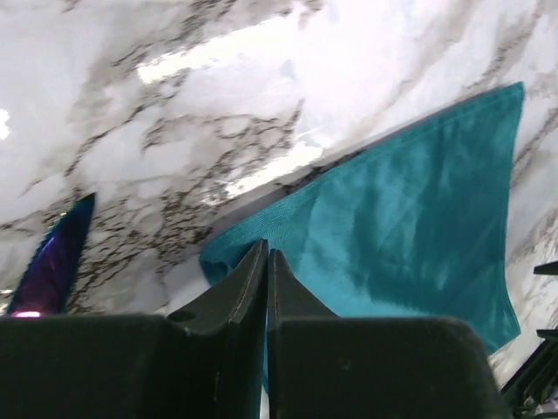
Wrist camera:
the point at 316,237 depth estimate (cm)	18.3
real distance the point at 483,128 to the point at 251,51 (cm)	18.3
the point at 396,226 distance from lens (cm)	21.6
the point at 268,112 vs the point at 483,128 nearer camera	point at 268,112
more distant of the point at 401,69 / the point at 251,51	point at 401,69
